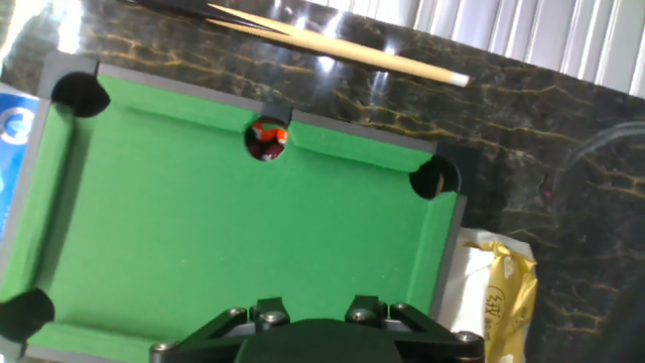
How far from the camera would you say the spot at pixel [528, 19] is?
Around 45.9 centimetres.
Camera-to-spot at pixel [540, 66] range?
46.0 centimetres from the camera.
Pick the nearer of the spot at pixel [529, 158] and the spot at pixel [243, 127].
The nearer one is the spot at pixel [243, 127].
